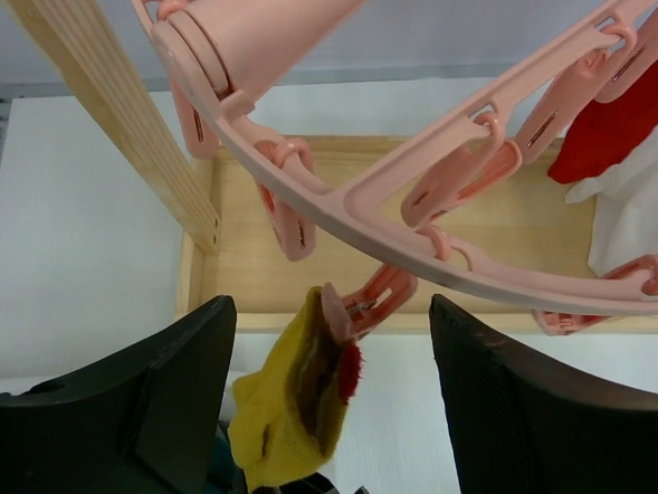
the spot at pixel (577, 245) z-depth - 55 cm
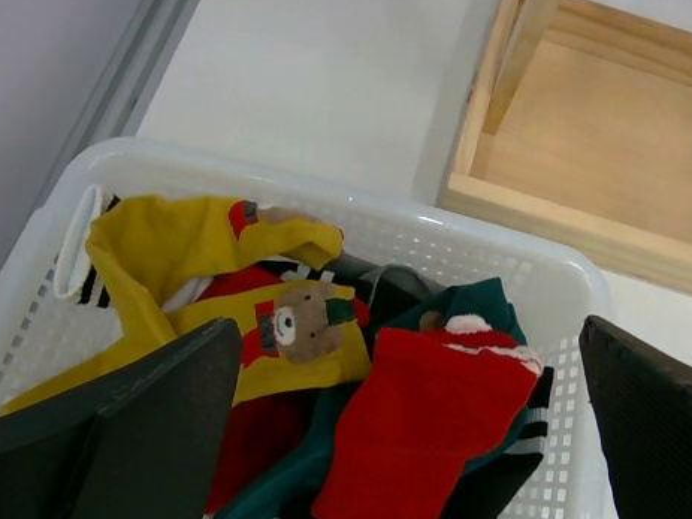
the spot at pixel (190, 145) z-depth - 50 cm
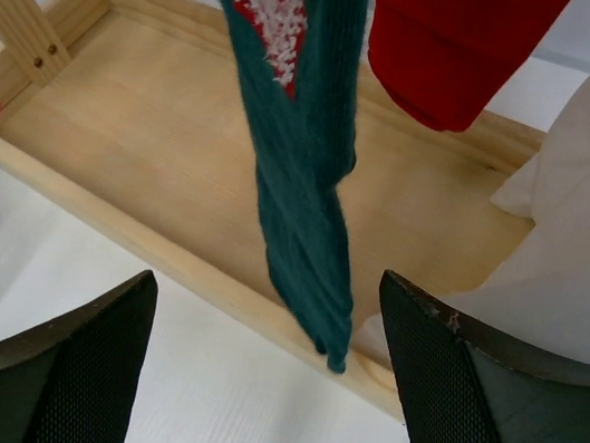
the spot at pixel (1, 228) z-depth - 38 cm
